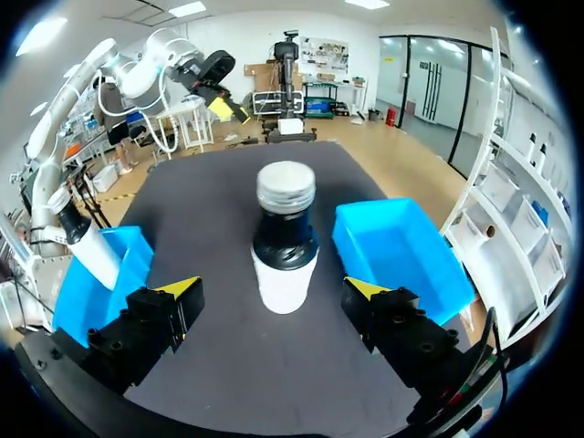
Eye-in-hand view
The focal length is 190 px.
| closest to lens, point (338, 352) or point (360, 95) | point (338, 352) |
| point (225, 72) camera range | 0.32 m |
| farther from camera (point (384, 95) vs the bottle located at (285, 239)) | point (384, 95) |
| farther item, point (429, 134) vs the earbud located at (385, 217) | not in view |
